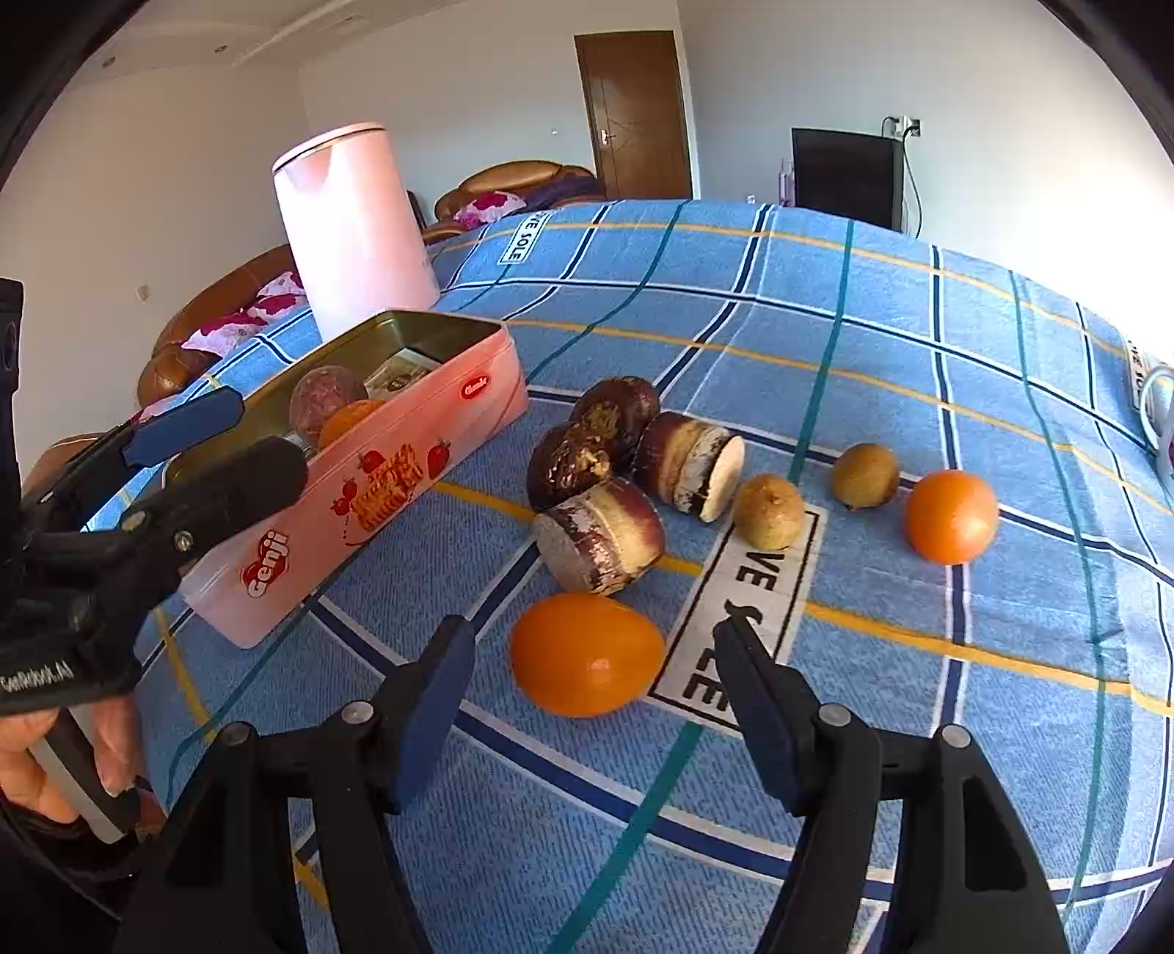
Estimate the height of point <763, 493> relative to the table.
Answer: 2.0 cm
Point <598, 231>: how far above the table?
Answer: 3.7 cm
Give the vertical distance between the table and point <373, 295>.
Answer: 3.5 cm
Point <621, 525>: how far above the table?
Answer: 2.6 cm
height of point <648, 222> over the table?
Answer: 4.4 cm
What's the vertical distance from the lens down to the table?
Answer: 12.6 cm
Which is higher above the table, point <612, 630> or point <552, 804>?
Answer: point <612, 630>
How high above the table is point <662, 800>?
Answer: 0.0 cm
